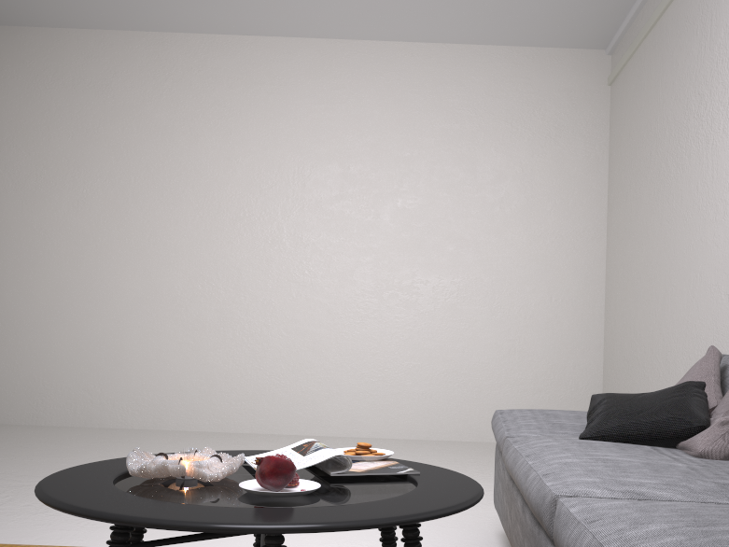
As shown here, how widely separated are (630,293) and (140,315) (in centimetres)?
381

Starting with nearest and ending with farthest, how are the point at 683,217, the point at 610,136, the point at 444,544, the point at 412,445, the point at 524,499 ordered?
the point at 524,499
the point at 444,544
the point at 683,217
the point at 412,445
the point at 610,136

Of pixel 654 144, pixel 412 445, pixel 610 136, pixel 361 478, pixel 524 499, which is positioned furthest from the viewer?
pixel 610 136

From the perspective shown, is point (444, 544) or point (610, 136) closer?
point (444, 544)

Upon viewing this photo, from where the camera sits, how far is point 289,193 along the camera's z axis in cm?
676

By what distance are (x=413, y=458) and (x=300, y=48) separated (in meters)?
3.48

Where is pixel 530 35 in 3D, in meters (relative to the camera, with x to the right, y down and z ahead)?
(1.31, -1.87, 6.49)

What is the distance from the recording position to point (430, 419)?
6524 millimetres

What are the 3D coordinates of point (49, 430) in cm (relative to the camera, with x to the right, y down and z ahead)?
(-236, 119, 640)

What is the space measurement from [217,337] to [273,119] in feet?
5.97

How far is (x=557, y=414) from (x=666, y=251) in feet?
7.02

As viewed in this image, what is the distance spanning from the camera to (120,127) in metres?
6.90

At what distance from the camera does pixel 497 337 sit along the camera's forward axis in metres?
6.54

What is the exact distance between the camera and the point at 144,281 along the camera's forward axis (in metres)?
6.78

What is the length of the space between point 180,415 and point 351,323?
1.54 metres

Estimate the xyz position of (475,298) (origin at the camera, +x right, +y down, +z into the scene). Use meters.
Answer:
(0.89, 0.20, 6.58)

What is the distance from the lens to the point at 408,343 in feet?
21.6

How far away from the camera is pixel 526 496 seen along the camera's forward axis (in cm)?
213

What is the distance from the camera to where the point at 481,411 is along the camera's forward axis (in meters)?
6.50

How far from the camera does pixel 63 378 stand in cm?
675

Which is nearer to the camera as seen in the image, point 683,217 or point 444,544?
point 444,544

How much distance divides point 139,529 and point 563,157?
5370 millimetres
